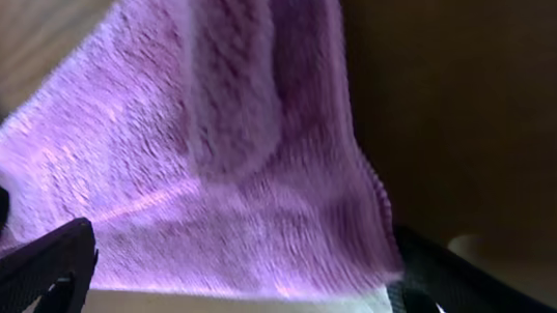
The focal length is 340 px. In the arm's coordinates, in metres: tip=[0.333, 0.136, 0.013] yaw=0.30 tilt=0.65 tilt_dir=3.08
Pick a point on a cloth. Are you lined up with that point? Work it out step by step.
Cloth: at (176, 140)
Where the gripper would land, going straight down: (267, 224)
Gap right in the image ≈ -0.040 m
Gap up in the image ≈ 0.022 m
Image right, in the arm's axes = (cos(yaw), sin(yaw)) = (cos(0.30), sin(0.30)) = (0.955, 0.296)
Image up, in the arm's axes = (-sin(yaw), cos(yaw)) = (-0.296, 0.955)
Move = gap right × image right + gap up × image up = -0.040 × (0.955, 0.296) + 0.022 × (-0.296, 0.955) = (-0.045, 0.009) m
Target = tip + move = (0.333, 0.136) + (-0.045, 0.009) = (0.288, 0.145) m
Distance to move = √((-0.045)² + 0.009²) = 0.046 m
Lined up (within 0.02 m)? 0.046 ≥ 0.02, so no
